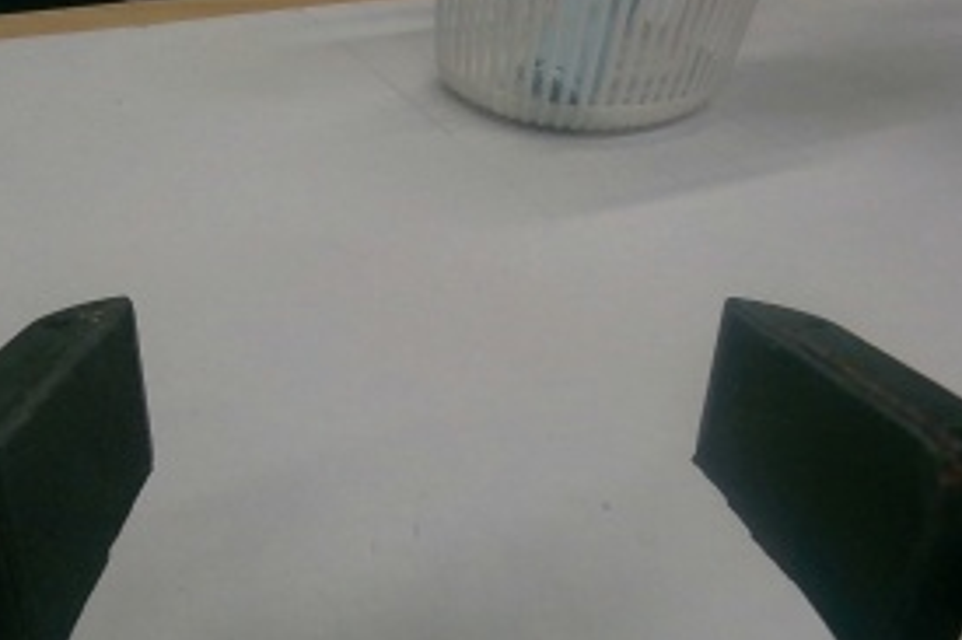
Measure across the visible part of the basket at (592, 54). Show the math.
Real size ≈ 11.9 cm
Opposite edges: (435, 54), (736, 54)
Size in pixels = 736 − 435 = 301 px
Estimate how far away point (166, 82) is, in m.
0.311
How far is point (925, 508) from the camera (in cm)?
7.4
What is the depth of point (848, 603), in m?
0.085
